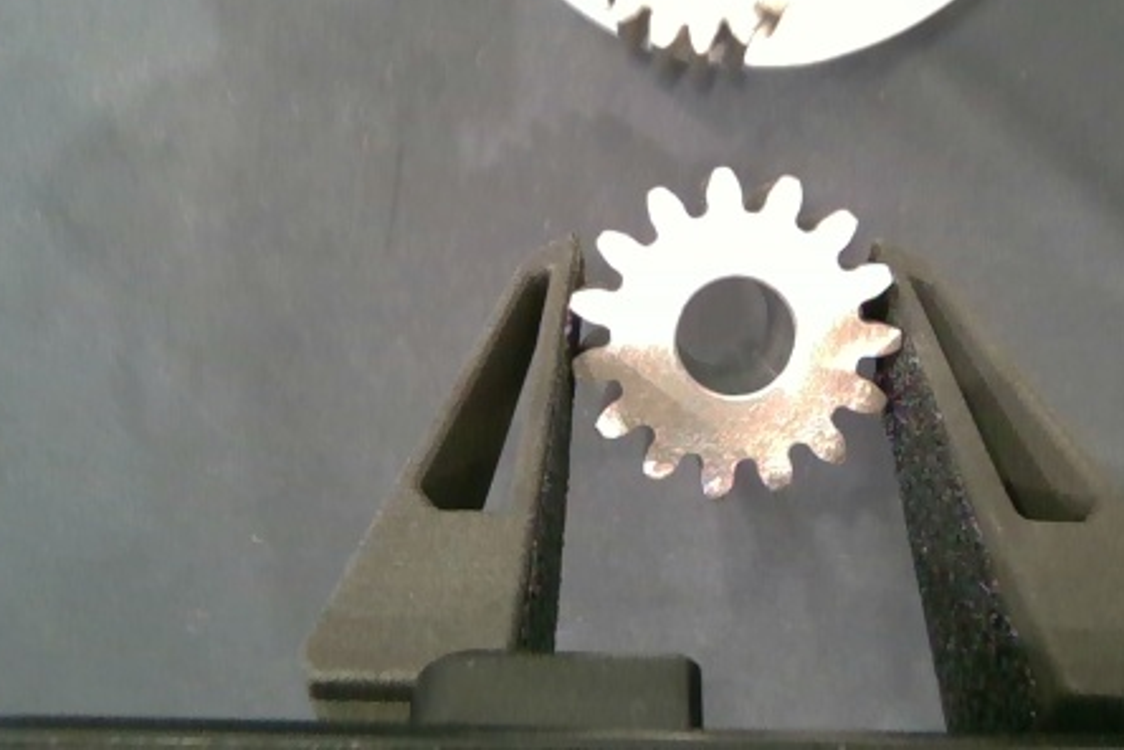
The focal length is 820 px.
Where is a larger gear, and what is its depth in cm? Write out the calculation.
Position in the image: (735, 241)
Opposite edges: (709, 178), (758, 470)
Apparent size = √((758 − 709)² + (470 − 178)²) = 296 px
Physical size ≈ 3.7 cm
Distance from the camera = focal length × physical size / apparent size = 820 × 3.7 / 296 = 10.2 cm
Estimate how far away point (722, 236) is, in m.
0.10
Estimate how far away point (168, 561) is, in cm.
19.3
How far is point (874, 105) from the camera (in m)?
0.19
